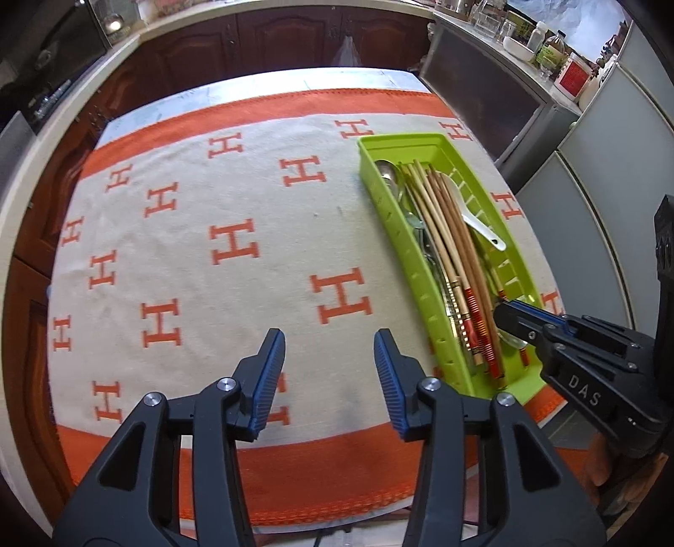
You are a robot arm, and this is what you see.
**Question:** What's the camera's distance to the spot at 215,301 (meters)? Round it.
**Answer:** ~0.22 m

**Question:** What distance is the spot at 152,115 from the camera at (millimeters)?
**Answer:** ~331 mm

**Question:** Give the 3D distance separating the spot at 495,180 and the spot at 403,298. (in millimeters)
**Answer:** ~243 mm

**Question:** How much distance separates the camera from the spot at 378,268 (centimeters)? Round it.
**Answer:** ~24 cm

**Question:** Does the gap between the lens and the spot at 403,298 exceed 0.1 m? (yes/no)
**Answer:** yes

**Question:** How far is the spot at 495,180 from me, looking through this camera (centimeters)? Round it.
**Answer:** ~31 cm

